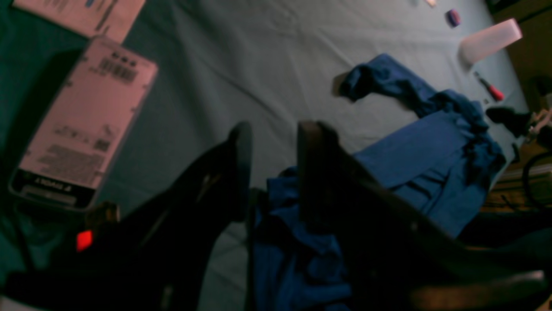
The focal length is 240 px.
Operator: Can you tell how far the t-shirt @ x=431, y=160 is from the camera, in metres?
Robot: About 0.428 m from the camera.
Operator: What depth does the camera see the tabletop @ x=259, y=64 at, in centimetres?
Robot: Close to 28.0 cm.
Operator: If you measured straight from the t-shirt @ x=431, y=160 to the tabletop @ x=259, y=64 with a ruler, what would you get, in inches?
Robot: Roughly 14.0 in in a straight line.
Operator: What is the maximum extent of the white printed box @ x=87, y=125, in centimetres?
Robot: Probably 12.7 cm.
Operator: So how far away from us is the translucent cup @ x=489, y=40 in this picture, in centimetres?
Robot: It's 61.9 cm away.
